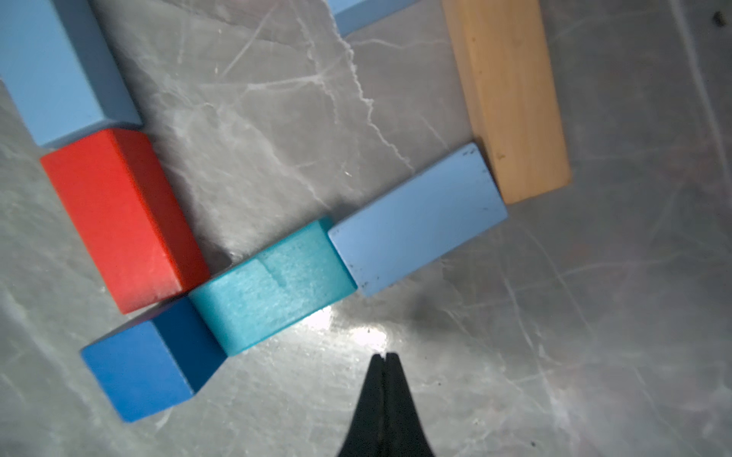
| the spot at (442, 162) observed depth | 9.0 centimeters. |
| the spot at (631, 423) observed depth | 12.2 centimeters. |
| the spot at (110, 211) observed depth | 9.5 centimeters. |
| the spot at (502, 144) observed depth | 8.9 centimeters. |
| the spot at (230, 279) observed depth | 9.9 centimeters. |
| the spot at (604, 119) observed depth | 10.0 centimeters. |
